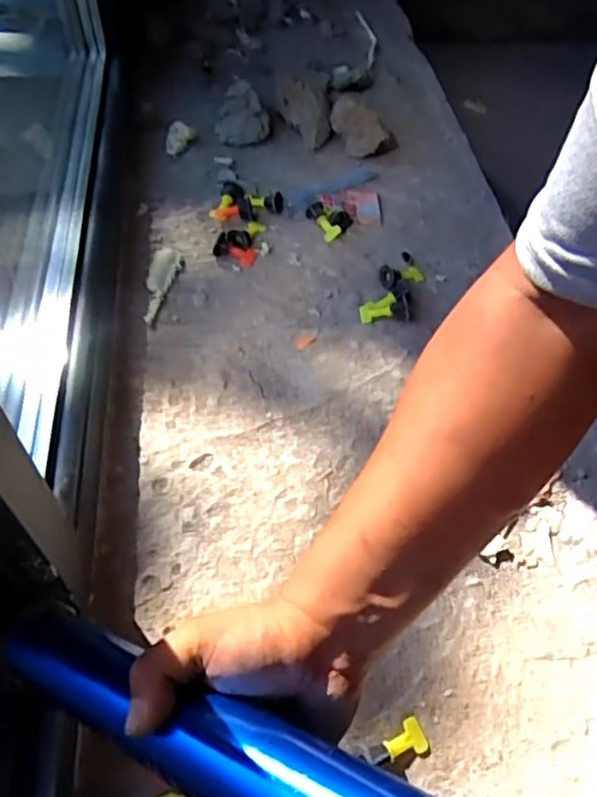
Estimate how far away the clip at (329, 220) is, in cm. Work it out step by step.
Endpoints: (315, 200), (344, 234)
Physical span: about 6.5 cm
Span in pixels = sqrt((344 - 315)^2 + (234 - 200)^2) = 45 px
Focal length: about 640 px
Distance = focal length * physical span / span in pixels = 640 * 6.5 / 45 = 92.4 cm
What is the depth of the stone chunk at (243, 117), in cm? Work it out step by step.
Endpoints: (241, 79), (241, 147)
Physical span: about 11.4 cm
Span in pixels = 147 - 79 = 68 px
Distance = focal length * physical span / span in pixels = 640 * 11.4 / 68 = 107.3 cm
